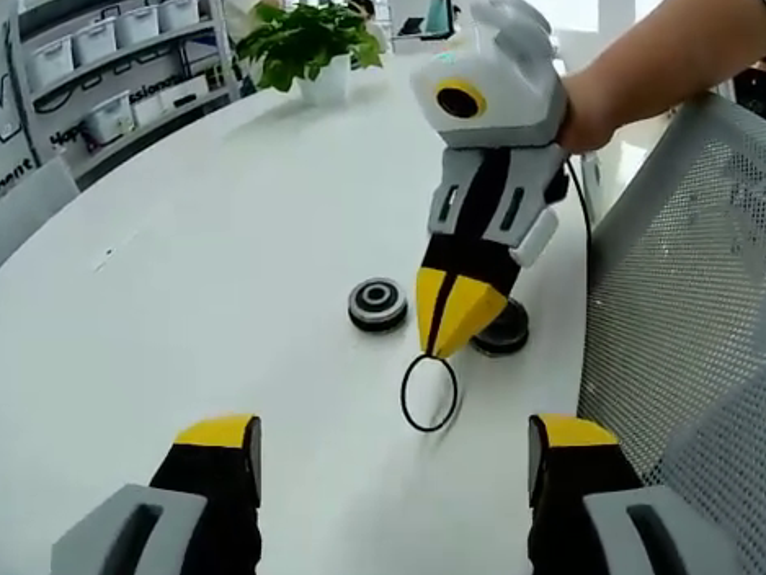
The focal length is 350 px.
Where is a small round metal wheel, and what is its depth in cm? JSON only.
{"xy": [378, 306], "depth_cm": 23.8}
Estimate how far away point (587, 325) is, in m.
0.263
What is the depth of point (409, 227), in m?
0.342
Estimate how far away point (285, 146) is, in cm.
58.6
